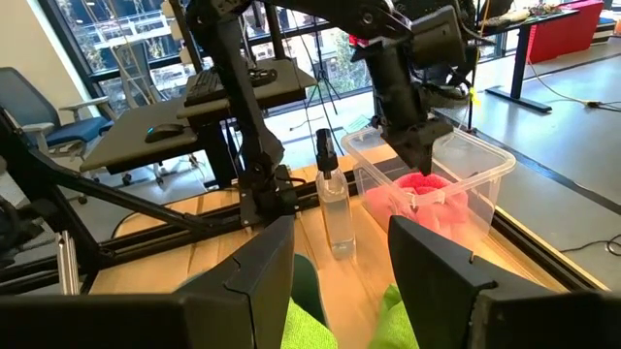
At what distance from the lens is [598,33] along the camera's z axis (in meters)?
3.69

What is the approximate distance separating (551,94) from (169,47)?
3718mm

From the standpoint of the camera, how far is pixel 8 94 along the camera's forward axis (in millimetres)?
2546

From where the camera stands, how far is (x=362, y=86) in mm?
3691

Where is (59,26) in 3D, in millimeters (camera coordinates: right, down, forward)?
(-2301, -1320, 2784)

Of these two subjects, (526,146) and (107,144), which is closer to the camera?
(107,144)

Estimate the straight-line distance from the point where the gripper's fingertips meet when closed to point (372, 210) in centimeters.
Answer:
51.0

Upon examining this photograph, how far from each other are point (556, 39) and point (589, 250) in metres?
3.05

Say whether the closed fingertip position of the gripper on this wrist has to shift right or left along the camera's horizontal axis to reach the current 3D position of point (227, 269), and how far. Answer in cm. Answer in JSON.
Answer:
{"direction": "left", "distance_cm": 2.9}

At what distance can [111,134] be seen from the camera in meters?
1.17

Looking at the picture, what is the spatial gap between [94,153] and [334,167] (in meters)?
0.94

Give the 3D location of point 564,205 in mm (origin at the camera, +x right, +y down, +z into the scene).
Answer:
(1388, 174, 1744)

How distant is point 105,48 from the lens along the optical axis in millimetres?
2984

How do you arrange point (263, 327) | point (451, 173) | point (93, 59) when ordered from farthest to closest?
1. point (93, 59)
2. point (451, 173)
3. point (263, 327)

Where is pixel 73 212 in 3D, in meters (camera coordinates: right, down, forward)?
(-0.442, 0.070, 0.565)

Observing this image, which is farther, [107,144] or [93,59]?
[93,59]

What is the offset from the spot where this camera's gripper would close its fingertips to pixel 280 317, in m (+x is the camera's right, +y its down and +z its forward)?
(-0.020, 0.019, -0.027)

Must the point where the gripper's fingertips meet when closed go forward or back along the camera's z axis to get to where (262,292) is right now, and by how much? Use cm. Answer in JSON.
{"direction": "back", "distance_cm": 4.5}

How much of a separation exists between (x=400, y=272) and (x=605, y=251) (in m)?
1.92

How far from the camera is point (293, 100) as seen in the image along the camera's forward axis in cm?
103.4

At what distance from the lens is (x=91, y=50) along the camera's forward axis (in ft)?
9.73

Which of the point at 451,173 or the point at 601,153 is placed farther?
the point at 601,153

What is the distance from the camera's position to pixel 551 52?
138.72 inches

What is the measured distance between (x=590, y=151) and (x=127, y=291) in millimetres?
2730

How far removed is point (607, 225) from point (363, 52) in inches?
72.81

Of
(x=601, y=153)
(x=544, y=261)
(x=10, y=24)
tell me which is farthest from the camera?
(x=10, y=24)

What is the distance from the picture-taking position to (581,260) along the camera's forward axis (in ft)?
4.69
